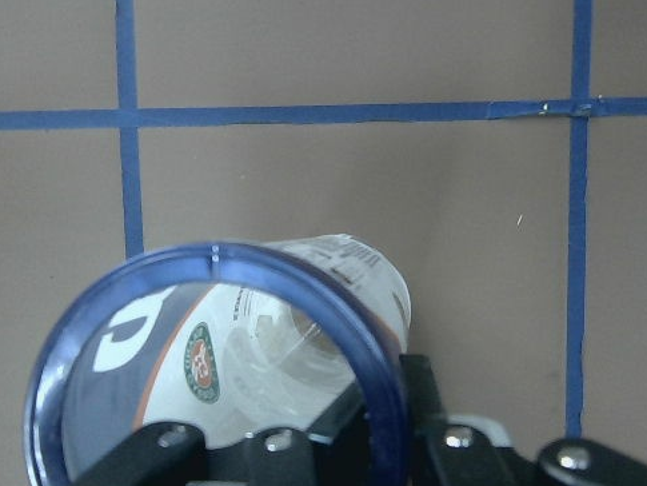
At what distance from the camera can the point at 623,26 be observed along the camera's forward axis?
32.8cm

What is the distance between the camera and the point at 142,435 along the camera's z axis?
0.111 metres

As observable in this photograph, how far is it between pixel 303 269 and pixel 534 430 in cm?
25.7

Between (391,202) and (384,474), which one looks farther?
(391,202)

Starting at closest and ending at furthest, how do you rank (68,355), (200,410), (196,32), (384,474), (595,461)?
(595,461) < (384,474) < (68,355) < (200,410) < (196,32)

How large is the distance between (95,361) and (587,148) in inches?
10.70

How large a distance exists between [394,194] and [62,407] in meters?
0.215

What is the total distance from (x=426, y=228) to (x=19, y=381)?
0.780 ft

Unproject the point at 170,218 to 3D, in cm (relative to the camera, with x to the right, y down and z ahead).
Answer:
(-8.3, -1.3, 34.0)

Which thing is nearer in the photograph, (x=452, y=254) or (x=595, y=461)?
(x=595, y=461)

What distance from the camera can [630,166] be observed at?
333 mm

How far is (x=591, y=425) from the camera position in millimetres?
343

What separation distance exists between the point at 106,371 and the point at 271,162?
179 millimetres

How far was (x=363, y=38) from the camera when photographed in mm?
331

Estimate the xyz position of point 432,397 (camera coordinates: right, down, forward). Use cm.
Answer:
(2.4, 3.4, 13.7)

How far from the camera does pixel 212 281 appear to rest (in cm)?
14.3

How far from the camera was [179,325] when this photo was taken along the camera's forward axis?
0.634 feet

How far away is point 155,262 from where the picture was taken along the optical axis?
0.148 m

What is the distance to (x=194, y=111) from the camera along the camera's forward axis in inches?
13.22

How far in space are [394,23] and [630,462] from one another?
0.275 m

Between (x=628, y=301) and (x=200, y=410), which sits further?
(x=628, y=301)

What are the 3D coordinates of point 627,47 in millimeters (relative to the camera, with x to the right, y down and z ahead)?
(163, -105, 328)

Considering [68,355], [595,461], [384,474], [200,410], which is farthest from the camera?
[200,410]
